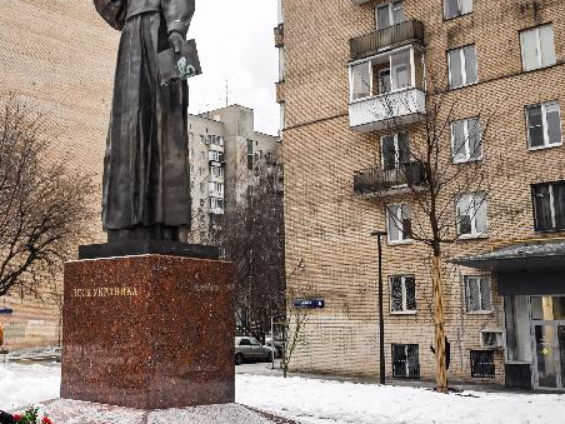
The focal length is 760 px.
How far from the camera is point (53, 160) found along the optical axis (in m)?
43.9

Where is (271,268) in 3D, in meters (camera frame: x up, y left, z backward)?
(-3.67, 0.75, -50.12)

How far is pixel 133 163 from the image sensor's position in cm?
802

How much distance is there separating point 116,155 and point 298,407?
8.25 meters

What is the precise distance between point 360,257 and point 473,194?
16.3 feet

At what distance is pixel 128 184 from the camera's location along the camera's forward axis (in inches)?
315

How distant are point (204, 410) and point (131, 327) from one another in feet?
3.41

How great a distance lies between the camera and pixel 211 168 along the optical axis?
253ft

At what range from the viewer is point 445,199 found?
27.5 metres

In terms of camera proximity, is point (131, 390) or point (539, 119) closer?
point (131, 390)

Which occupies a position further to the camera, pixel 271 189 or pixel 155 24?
pixel 271 189

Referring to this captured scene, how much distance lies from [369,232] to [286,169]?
5.07 m

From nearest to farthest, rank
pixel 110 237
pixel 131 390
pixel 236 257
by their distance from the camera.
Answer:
pixel 131 390 < pixel 110 237 < pixel 236 257

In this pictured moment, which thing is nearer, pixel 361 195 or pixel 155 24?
pixel 155 24

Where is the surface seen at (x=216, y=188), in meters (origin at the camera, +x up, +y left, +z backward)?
(2.44, 6.76, -77.70)

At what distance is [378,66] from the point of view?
30522 millimetres

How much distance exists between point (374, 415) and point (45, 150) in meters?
30.7

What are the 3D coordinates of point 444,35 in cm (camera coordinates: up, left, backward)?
(659, -597, -2906)

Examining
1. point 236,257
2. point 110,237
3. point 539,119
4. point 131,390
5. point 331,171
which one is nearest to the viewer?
point 131,390

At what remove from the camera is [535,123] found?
2655 cm

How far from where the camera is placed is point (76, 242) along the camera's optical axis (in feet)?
90.0

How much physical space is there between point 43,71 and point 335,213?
24385 mm

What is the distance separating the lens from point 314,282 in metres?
31.3
